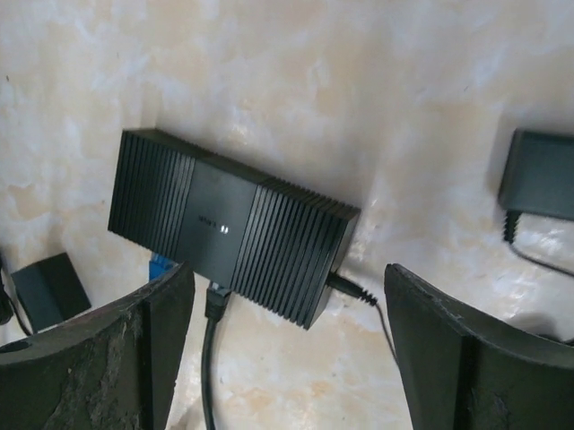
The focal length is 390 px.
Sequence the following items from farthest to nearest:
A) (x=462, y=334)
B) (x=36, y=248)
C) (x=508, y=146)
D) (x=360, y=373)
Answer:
(x=36, y=248) > (x=360, y=373) > (x=508, y=146) > (x=462, y=334)

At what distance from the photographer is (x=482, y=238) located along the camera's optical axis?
18.9 centimetres

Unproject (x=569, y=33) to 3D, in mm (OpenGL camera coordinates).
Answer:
(120, 77, -159)

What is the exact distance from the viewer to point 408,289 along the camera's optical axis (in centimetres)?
11.8

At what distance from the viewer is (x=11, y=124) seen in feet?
0.963

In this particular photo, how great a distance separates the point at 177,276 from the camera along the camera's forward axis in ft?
0.418

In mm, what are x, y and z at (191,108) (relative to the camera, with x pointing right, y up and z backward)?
(-57, 64, -234)

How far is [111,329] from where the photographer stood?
0.085 m

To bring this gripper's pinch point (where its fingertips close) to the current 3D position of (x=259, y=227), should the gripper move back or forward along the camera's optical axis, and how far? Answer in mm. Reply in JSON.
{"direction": "forward", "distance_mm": 55}

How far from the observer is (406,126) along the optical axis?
0.627ft

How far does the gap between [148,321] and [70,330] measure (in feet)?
0.066

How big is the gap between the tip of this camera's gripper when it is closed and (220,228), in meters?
0.076

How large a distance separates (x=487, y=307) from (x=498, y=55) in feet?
0.401

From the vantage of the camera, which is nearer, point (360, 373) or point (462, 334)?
point (462, 334)

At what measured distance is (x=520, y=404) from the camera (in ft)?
0.194

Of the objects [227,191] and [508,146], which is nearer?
[508,146]

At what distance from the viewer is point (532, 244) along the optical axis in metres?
0.181

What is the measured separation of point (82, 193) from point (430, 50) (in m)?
0.244

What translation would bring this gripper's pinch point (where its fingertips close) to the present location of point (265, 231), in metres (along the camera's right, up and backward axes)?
(-0.012, 0.013, -0.054)

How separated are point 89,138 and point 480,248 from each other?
0.254m

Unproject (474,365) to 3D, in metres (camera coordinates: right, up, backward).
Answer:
(0.037, -0.030, -0.075)

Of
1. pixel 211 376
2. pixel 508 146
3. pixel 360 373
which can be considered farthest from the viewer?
pixel 211 376

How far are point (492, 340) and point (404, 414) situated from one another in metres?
0.177

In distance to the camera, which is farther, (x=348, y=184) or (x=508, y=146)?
(x=348, y=184)

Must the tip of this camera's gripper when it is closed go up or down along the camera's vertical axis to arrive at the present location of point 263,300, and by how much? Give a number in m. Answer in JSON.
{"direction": "down", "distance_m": 0.025}

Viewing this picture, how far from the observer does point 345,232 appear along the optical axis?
188 millimetres

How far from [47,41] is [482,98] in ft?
0.899
